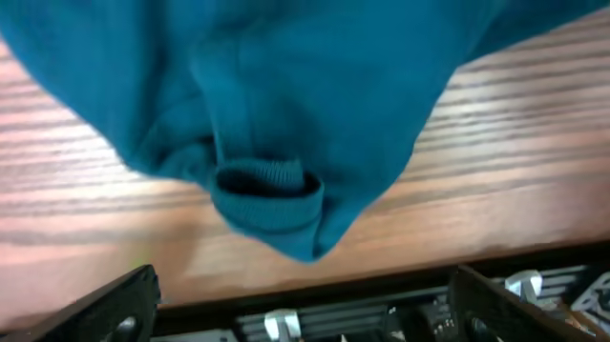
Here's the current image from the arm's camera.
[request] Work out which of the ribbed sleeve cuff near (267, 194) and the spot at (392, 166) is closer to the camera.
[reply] the ribbed sleeve cuff near (267, 194)
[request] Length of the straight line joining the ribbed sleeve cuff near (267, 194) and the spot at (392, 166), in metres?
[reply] about 0.071 m
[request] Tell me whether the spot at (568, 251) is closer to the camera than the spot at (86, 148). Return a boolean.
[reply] false
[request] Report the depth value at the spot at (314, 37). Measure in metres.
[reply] about 0.126 m
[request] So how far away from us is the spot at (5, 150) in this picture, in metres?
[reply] about 0.153 m
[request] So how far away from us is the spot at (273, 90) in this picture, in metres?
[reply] about 0.137 m
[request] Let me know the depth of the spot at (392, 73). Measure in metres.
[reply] about 0.137 m
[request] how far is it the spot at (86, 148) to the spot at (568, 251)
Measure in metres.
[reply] about 0.360 m
